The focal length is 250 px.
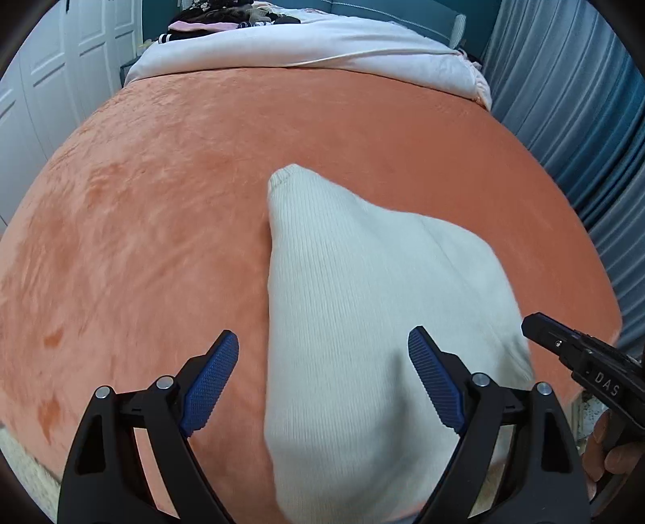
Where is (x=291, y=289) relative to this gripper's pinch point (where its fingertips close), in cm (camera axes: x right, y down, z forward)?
(-2.1, -1.7, 3.1)

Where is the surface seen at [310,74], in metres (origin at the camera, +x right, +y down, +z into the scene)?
(-0.039, -0.574, 0.597)

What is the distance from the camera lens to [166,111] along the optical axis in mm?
371

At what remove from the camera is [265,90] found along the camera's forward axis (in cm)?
47.0

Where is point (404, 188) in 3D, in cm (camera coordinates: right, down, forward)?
(11.7, -10.8, 33.3)

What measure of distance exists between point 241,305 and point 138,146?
13.63 inches

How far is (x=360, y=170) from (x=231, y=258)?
221 millimetres

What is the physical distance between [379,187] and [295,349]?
25.7 cm

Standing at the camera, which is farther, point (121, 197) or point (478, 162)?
point (478, 162)

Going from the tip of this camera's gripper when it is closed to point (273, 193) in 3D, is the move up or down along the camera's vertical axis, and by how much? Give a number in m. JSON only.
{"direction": "up", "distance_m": 0.096}

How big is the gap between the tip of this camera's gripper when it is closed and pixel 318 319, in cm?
1.8

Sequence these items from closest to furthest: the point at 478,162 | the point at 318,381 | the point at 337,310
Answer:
the point at 318,381
the point at 337,310
the point at 478,162

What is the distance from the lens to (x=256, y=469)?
0.433 ft

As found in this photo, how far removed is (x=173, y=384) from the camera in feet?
0.22

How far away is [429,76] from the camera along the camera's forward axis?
2.531 ft

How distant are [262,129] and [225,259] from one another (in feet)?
0.84

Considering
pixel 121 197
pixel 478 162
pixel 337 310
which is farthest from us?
pixel 478 162

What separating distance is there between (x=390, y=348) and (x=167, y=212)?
0.877 feet

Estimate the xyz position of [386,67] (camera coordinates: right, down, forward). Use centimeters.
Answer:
(23.9, -73.7, 70.0)

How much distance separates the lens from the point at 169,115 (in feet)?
1.19

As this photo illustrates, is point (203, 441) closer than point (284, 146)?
Yes

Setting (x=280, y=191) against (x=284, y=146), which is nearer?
(x=280, y=191)

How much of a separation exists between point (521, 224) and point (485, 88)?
1.10 m

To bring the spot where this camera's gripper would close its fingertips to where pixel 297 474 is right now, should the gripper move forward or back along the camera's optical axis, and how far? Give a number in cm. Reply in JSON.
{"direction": "back", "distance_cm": 2.5}

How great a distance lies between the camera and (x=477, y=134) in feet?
1.99

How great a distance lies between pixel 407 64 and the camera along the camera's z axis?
0.72 meters

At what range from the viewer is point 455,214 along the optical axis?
12.75 inches
